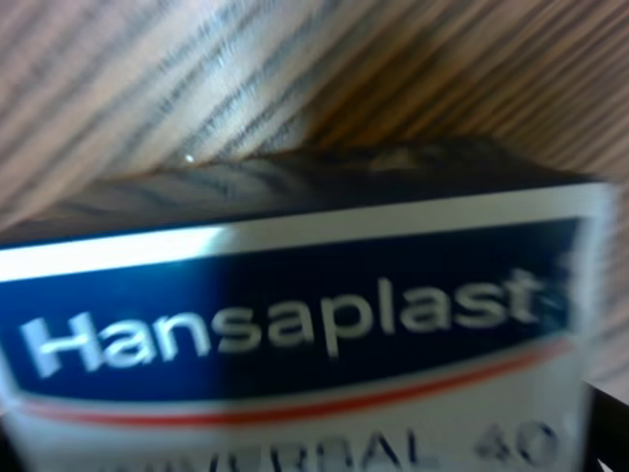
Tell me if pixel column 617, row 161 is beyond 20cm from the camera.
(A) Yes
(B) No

B

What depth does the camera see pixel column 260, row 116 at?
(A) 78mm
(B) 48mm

A

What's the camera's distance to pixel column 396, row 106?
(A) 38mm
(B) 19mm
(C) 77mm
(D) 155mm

C

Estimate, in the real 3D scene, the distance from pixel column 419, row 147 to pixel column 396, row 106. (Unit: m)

0.009m.

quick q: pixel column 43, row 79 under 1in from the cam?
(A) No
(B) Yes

A

